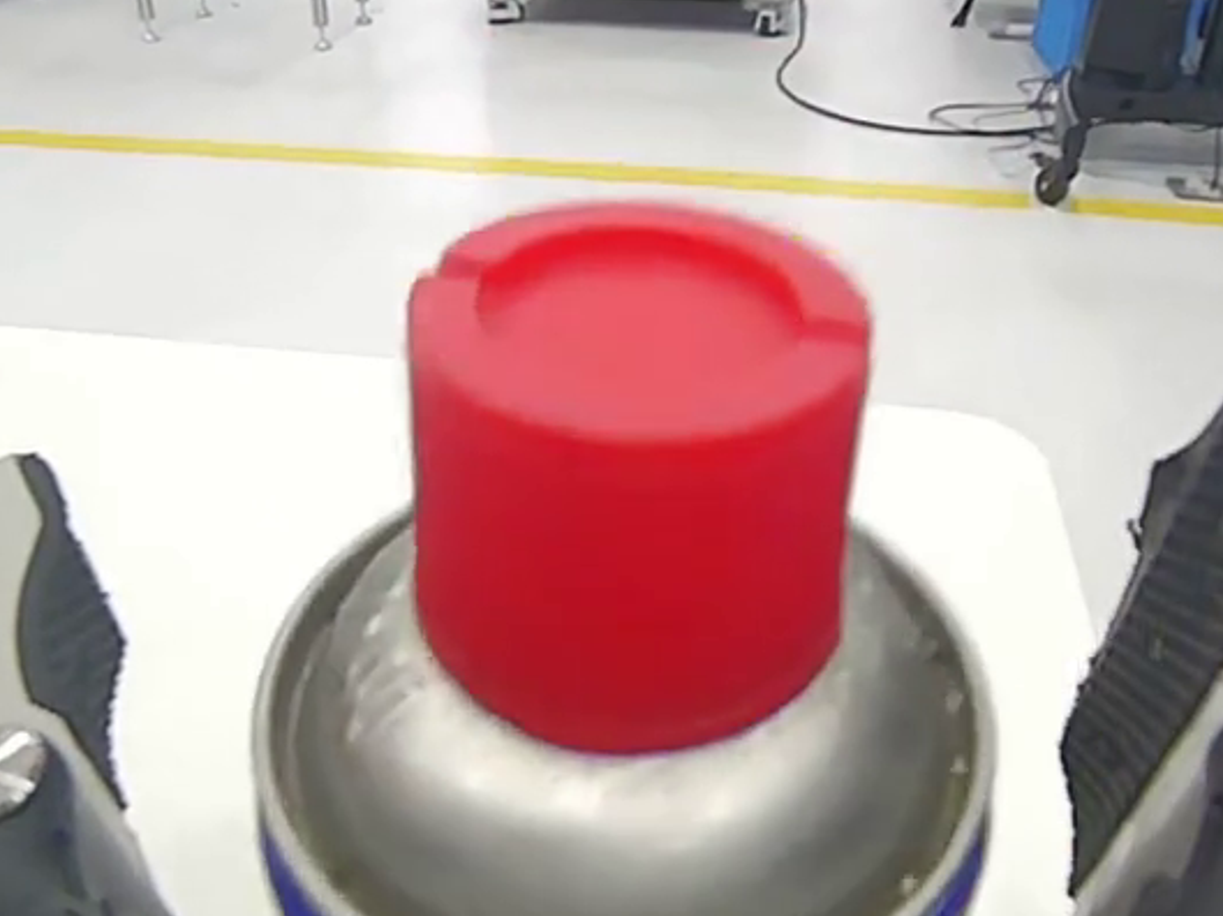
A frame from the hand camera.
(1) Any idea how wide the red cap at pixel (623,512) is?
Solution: ~1.2 in
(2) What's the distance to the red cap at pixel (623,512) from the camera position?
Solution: ~2.6 in
